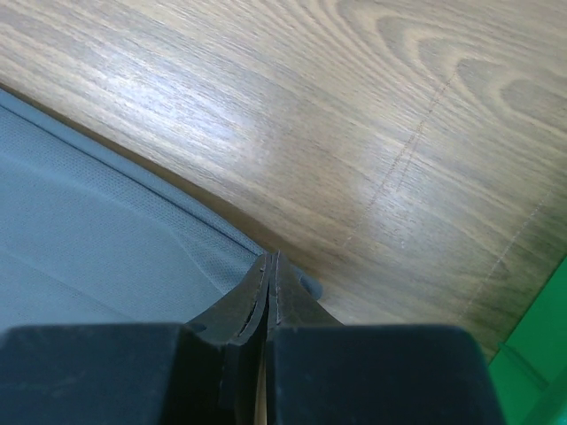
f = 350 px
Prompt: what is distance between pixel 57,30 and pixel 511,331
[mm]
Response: 279

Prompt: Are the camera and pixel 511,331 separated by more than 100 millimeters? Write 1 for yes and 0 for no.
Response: 1

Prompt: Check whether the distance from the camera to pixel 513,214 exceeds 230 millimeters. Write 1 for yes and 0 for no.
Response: 0

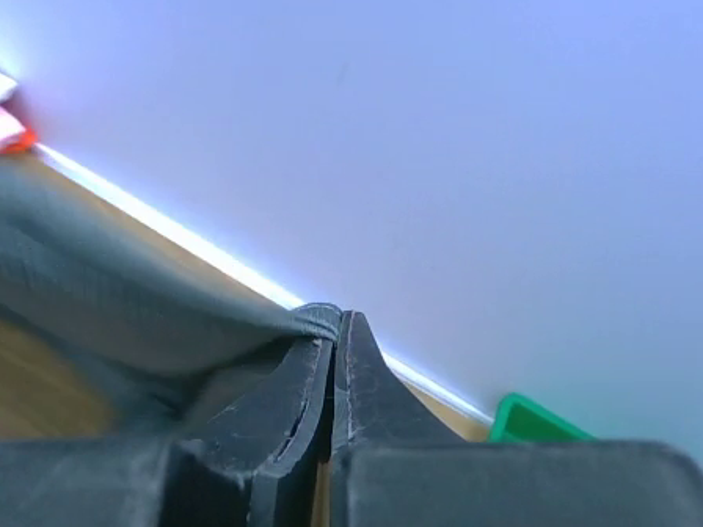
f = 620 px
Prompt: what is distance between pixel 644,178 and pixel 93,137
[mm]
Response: 580

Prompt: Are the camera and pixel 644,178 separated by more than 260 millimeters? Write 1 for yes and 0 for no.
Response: 1

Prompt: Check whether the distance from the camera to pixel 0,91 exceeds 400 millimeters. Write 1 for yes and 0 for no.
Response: 1

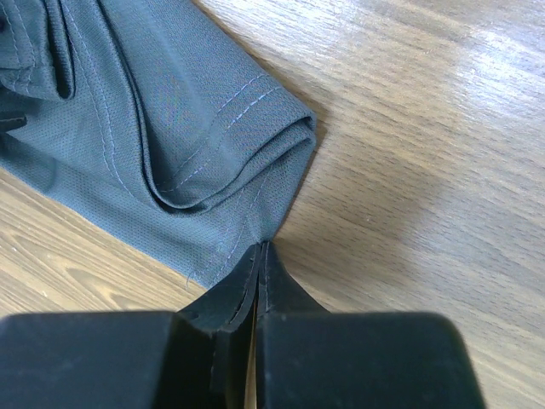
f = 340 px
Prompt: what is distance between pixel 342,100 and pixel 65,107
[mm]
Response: 117

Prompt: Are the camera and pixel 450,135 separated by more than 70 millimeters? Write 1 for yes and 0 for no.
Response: 1

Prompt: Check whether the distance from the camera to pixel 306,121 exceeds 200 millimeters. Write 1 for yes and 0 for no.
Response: 0

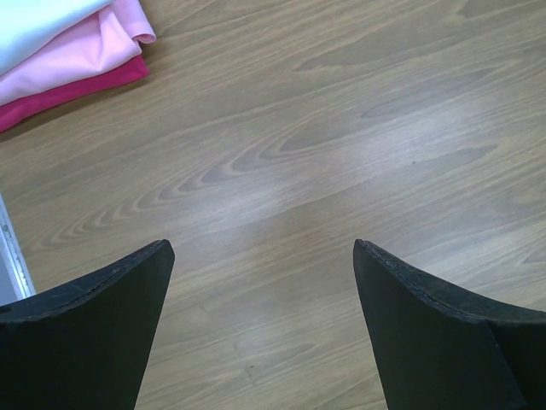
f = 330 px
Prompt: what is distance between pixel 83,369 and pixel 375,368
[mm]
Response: 349

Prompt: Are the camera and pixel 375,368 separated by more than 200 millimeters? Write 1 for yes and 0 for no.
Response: 1

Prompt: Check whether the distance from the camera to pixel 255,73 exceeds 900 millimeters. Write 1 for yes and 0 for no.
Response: 0

